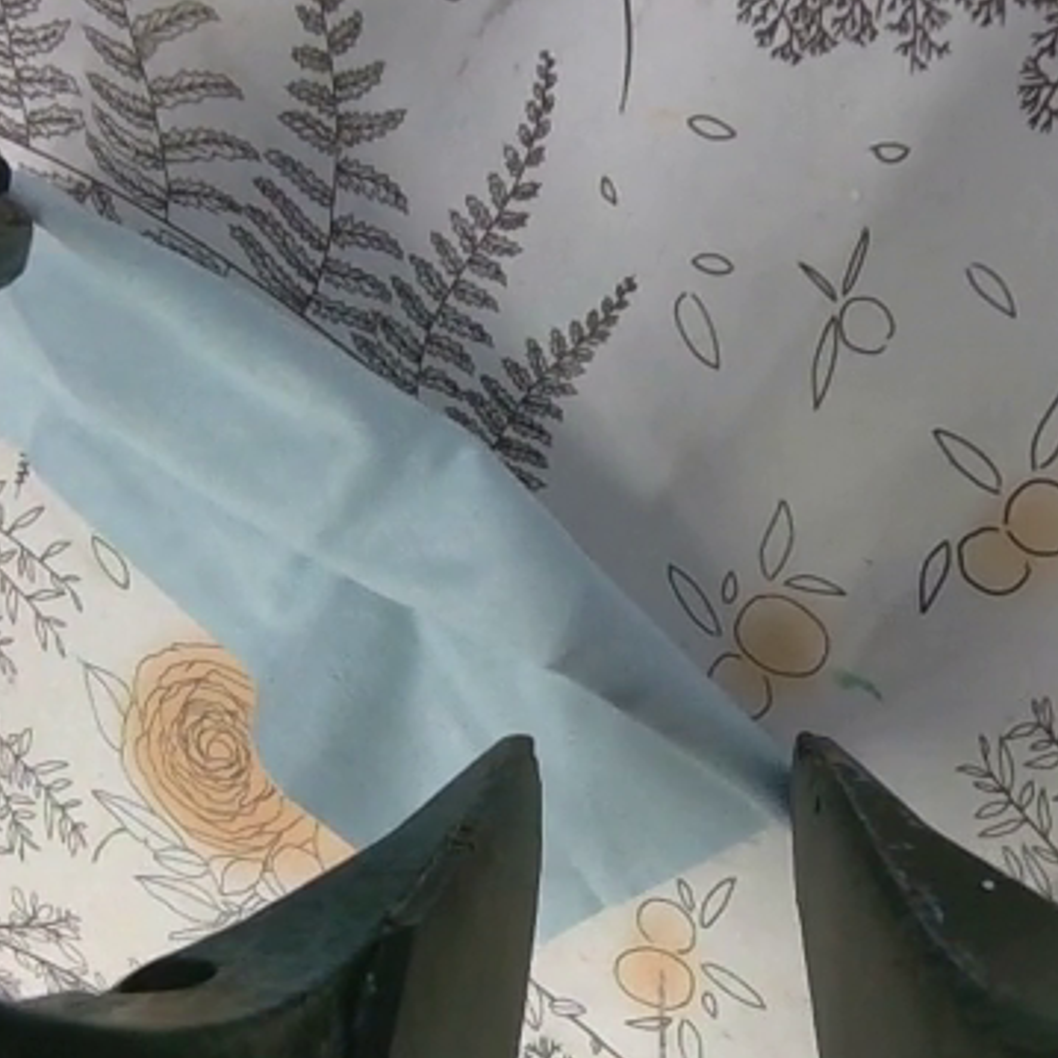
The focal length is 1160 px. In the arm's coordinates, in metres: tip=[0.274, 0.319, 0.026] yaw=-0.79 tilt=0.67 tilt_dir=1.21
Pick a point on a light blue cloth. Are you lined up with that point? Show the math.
Light blue cloth: at (414, 614)
Going straight down, the gripper lands at: (679, 744)
Error right in the image ≈ -0.039 m
Error up in the image ≈ 0.016 m
Image right, in the arm's axes = (cos(yaw), sin(yaw)) = (cos(-0.79), sin(-0.79)) = (0.704, -0.710)
Image up, in the arm's axes = (-sin(yaw), cos(yaw)) = (0.710, 0.704)
Move = error right · image right + error up · image up = -0.039 · (0.704, -0.710) + 0.016 · (0.710, 0.704) = (-0.016, 0.039) m
New position = tip + move = (0.274, 0.319) + (-0.016, 0.039) = (0.258, 0.358) m
Distance to move = √((-0.016)² + 0.039²) = 0.042 m
Lined up (within 0.02 m)? 0.042 ≥ 0.02, so no
